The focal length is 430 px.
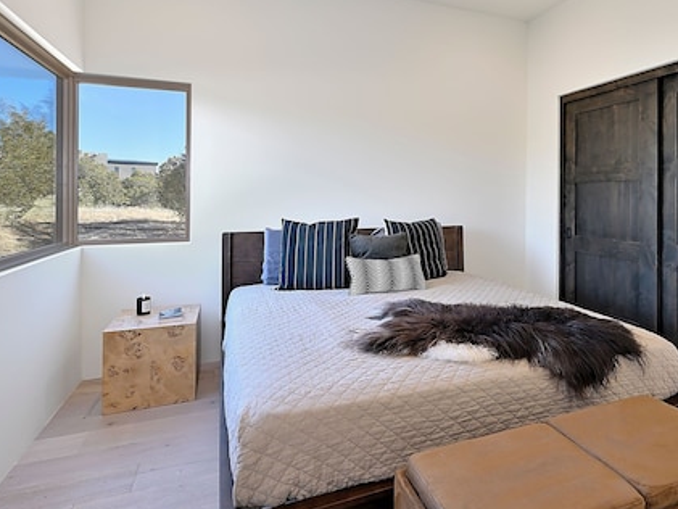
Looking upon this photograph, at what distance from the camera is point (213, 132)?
3.22 meters

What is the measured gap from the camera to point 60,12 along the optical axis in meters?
2.57

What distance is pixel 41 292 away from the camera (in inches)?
98.3

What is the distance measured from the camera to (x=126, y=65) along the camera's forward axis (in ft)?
9.98

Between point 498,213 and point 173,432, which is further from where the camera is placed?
point 498,213

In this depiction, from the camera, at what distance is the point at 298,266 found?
294cm

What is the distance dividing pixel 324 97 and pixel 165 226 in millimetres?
1527

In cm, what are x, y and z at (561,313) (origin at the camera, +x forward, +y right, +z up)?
(204, 111, -29)

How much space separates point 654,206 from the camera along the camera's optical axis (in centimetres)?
282

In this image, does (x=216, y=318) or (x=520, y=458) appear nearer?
(x=520, y=458)

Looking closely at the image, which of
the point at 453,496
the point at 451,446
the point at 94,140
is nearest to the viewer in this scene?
the point at 453,496

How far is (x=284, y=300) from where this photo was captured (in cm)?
266

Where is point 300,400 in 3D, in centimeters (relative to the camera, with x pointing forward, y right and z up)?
(141, -11, -45)

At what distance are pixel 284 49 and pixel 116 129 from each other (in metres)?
1.31

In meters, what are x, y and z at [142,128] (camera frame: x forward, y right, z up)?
(3.17, -1.35, 0.90)

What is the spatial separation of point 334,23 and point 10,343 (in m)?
2.90

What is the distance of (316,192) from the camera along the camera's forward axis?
11.3 feet

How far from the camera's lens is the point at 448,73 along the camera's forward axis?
3659 millimetres

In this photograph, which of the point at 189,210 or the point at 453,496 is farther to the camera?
the point at 189,210

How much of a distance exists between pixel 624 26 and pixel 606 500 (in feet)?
10.8

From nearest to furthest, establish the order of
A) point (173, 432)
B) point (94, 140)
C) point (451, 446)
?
point (451, 446) < point (173, 432) < point (94, 140)

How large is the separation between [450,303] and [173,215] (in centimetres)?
208

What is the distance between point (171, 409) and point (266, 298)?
2.61 feet
